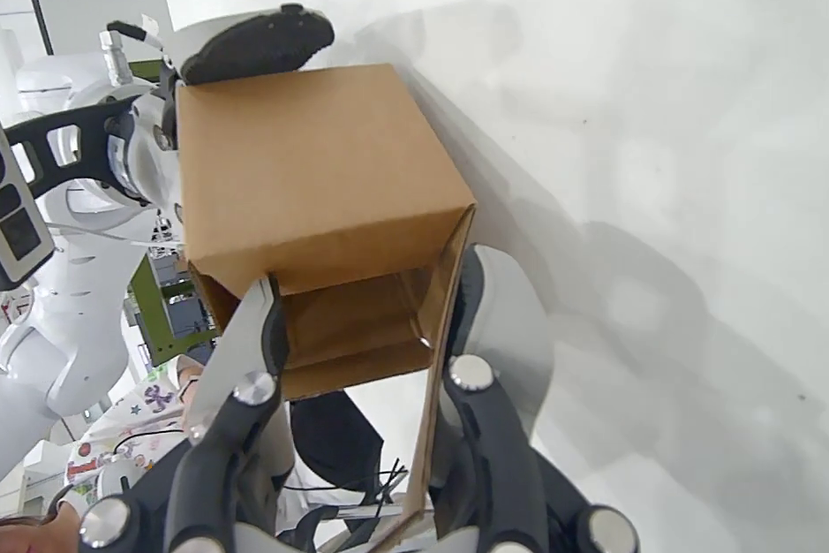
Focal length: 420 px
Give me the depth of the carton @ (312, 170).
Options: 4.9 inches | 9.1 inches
4.9 inches
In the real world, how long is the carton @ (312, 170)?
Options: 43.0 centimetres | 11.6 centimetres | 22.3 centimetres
11.6 centimetres
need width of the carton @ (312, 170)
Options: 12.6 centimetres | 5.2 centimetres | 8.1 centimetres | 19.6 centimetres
8.1 centimetres
